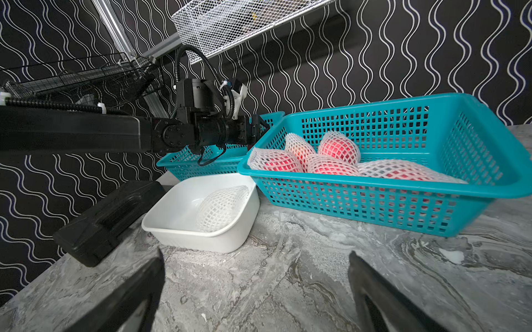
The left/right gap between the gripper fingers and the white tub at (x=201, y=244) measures ten centimetres to the left.
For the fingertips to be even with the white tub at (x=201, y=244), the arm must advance seventeen centimetres.
